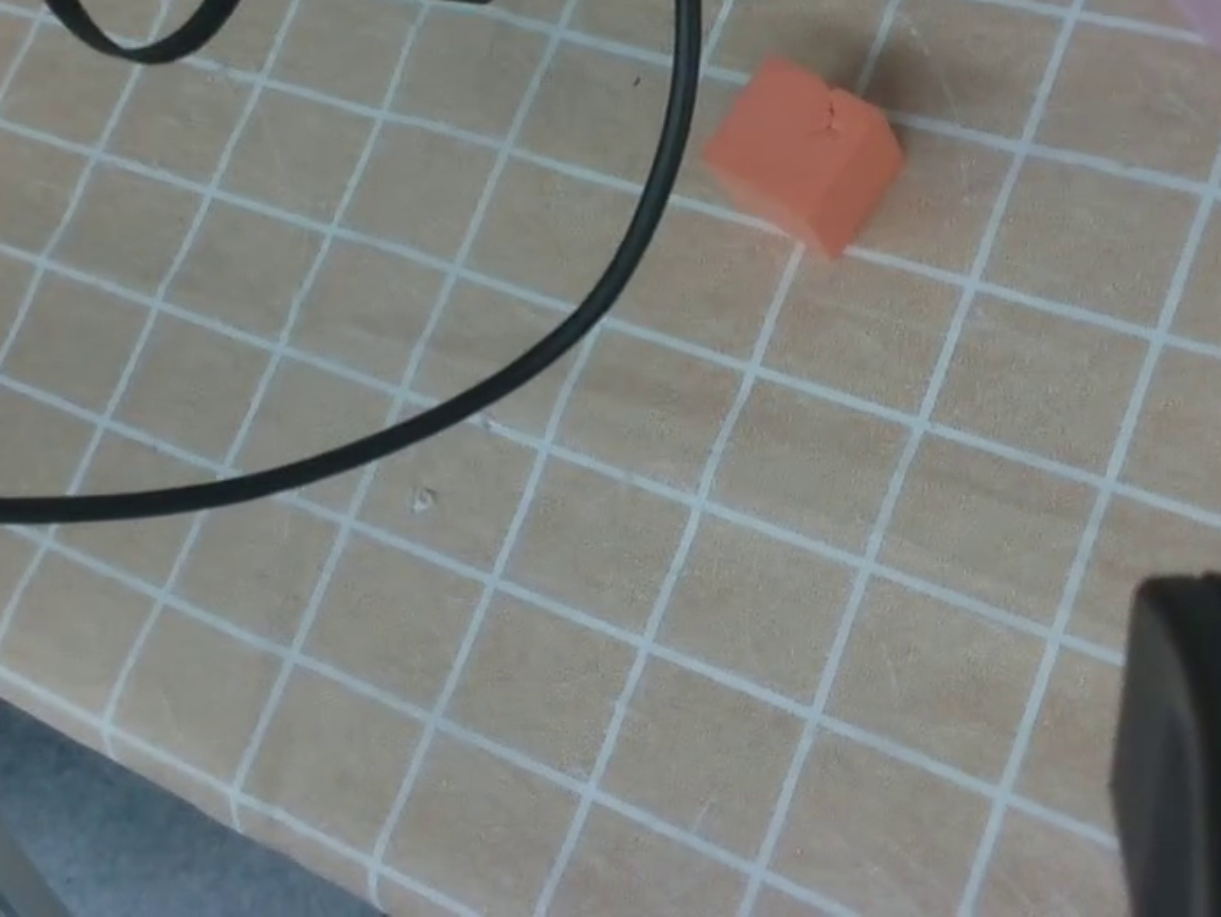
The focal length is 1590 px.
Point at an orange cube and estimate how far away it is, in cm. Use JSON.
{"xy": [803, 154], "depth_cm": 41.0}
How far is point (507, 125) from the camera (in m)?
0.484
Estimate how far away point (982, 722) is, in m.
0.388
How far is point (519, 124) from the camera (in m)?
0.483
